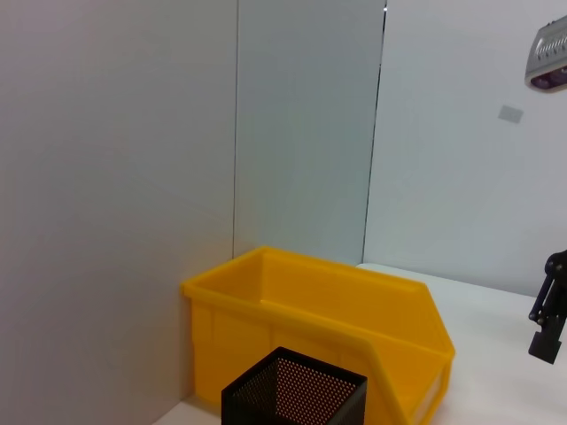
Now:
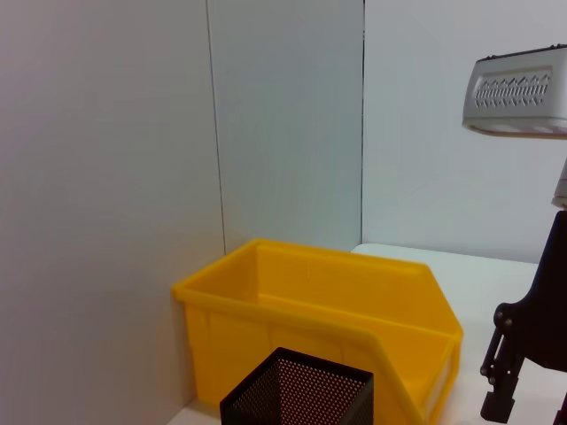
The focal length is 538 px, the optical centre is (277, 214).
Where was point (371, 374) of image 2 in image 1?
[365, 378]
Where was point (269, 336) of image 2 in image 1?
[270, 337]
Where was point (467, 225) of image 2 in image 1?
[467, 253]
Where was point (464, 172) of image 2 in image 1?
[468, 201]
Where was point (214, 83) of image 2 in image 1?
[238, 95]
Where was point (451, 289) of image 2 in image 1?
[447, 313]
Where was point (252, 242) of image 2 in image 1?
[259, 248]
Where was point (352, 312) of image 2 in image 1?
[349, 324]
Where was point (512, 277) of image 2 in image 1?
[507, 307]
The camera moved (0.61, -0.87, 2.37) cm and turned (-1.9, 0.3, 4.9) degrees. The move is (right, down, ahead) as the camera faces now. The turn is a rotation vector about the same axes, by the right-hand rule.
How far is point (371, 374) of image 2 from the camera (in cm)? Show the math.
In image 1: (365, 378)
Lens distortion: small
Without the rotation = (365, 378) rotated by (1.9, -0.3, -4.9) degrees = (374, 351)
Parallax in y = 351 − 374 = -23 px
Pixels from centre = 351 − 214 = 137 px
Depth = (focal length × move down − pixels from centre × move ahead) / parallax = (538 × (-0.87) − 137 × 2.37) / (-23) = (-468.06 − 324.69) / (-23) = -792.75 / (-23) = 34.5 cm
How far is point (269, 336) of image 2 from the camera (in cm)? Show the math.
In image 1: (270, 337)
Lens distortion: small
Without the rotation = (270, 337) rotated by (1.9, -0.3, -4.9) degrees = (277, 319)
Parallax in y = 319 − 336 = -17 px
Pixels from centre = 319 − 214 = 105 px
Depth = (focal length × move down − pixels from centre × move ahead) / parallax = (538 × (-0.87) − 105 × 2.37) / (-17) = (-468.06 − 248.85) / (-17) = -716.91 / (-17) = 42.2 cm
